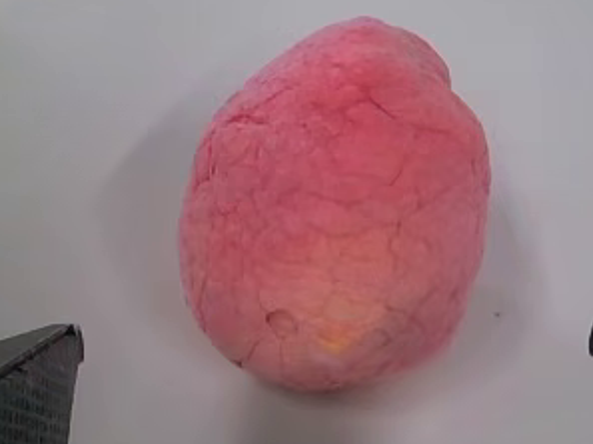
open gripper how much for the peach?

Around 5.5 cm

Camera distance of the peach?

Around 12.9 cm

